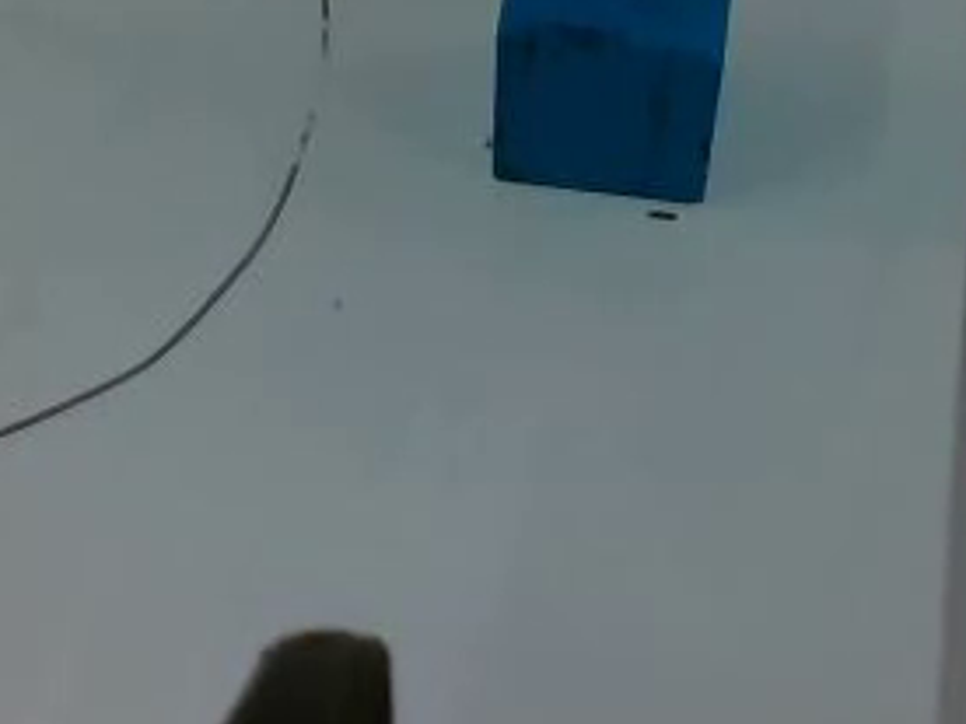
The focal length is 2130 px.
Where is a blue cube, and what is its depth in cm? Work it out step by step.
Location: (614, 36)
Edges: (497, 23), (723, 54)
Span in the image = √((723 − 497)² + (54 − 23)²) = 228 px
True span ≈ 4.8 cm
Distance from the camera = focal length × true span / span in the image = 2130 × 4.8 / 228 = 44.8 cm
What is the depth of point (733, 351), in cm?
45.6
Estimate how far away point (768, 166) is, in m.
0.490
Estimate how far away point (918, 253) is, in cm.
47.4
